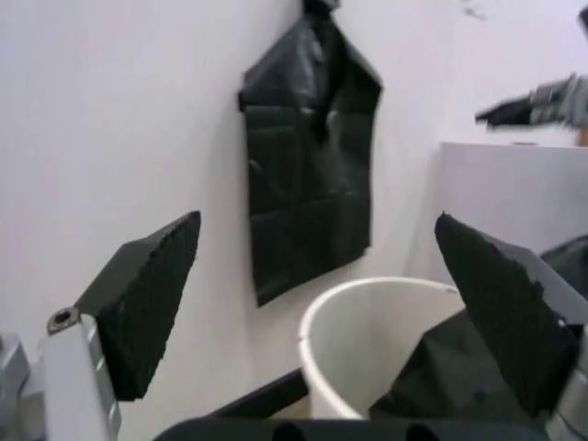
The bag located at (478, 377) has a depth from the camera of 20.4 centimetres.
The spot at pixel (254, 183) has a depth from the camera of 45.9 centimetres.
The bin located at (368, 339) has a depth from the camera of 41.7 centimetres.
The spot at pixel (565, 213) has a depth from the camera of 58.1 centimetres.
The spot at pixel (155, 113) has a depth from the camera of 41.4 centimetres.
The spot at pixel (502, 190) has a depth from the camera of 67.1 centimetres.
